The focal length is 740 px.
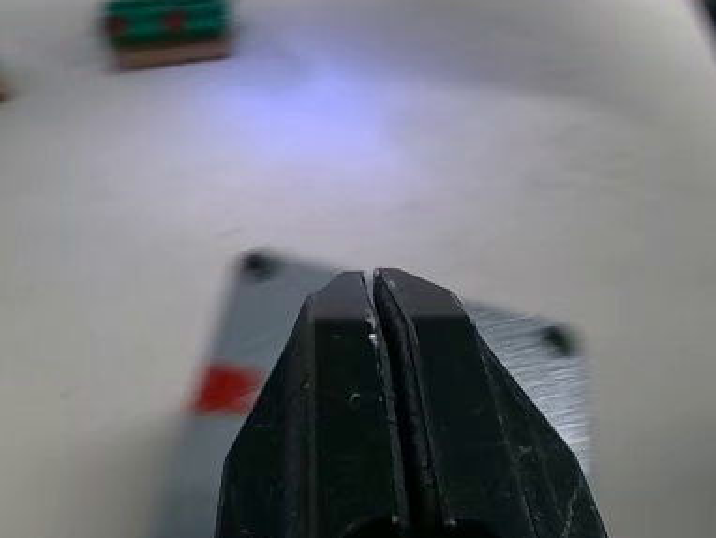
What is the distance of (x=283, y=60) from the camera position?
27.4cm

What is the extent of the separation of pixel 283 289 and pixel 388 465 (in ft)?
0.275

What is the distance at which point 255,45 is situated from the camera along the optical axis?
0.276m

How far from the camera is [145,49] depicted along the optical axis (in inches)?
9.89

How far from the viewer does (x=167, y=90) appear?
9.90 inches

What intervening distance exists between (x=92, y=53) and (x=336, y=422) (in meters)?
0.229

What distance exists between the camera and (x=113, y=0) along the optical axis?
24.5 cm

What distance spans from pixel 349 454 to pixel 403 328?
0.059 ft

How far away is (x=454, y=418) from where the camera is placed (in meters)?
0.067

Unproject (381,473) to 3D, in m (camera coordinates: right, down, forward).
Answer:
(0.002, 0.017, 0.063)

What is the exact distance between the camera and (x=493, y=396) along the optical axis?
0.071 meters

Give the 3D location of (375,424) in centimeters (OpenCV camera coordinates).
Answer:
(0.1, 1.4, 6.7)

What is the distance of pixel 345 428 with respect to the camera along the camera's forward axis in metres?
0.066

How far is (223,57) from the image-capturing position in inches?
10.51

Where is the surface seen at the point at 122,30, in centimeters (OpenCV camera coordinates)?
(-8.1, -8.2, 24.5)

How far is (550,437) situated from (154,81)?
0.219 m
